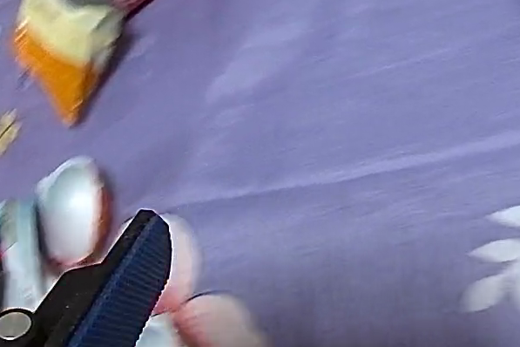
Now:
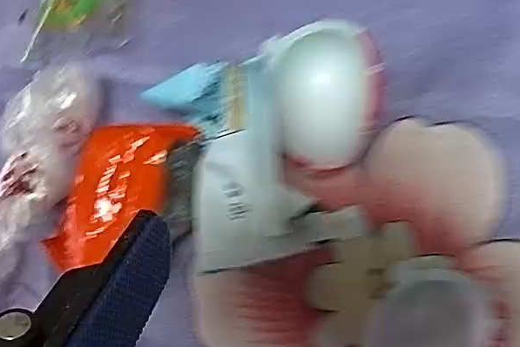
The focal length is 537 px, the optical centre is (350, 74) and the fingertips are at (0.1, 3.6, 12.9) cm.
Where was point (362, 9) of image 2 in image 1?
[102, 143]
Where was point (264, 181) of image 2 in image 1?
[35, 280]
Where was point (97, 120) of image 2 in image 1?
out of view
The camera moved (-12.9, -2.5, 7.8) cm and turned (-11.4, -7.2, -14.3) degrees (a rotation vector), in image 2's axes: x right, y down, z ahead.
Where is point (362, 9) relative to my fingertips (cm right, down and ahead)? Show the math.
In image 1: (102, 143)
Lens distortion: too large to triangulate
Depth ≈ 27.6 cm
Right of the camera = (x − centre x) × depth ÷ focal length = (362 − 350) × 27.6 ÷ 537 = 0.6 cm
Down from the camera = (y − centre y) × depth ÷ focal length = (9 − 74) × 27.6 ÷ 537 = -3.3 cm
From the fingertips = (right, down, depth) − fingertips = (0.6, -3.3, 27.6) − (0.1, 3.6, 12.9) = (0.5, -6.9, 14.7) cm
Between the fingers? no
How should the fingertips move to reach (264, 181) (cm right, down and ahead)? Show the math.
In image 1: (35, 280)
Lens distortion: too large to triangulate
Depth ≈ 20.9 cm
Right of the camera = (x − centre x) × depth ÷ focal length = (264 − 350) × 20.9 ÷ 537 = -3.3 cm
Down from the camera = (y − centre y) × depth ÷ focal length = (181 − 74) × 20.9 ÷ 537 = 4.2 cm
From the fingertips = (right, down, depth) − fingertips = (-3.3, 4.2, 20.9) − (0.1, 3.6, 12.9) = (-3.4, 0.6, 8.0) cm
Between the fingers? no
